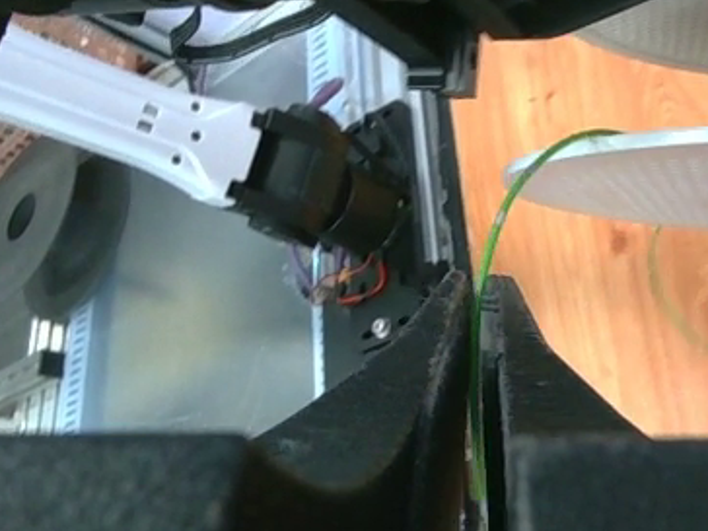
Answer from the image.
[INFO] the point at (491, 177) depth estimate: 60 centimetres
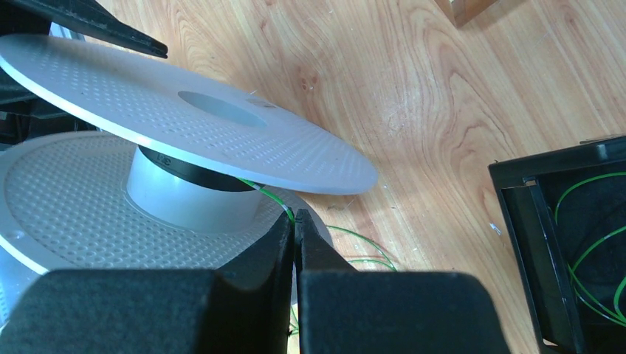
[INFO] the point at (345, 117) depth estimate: 26 centimetres
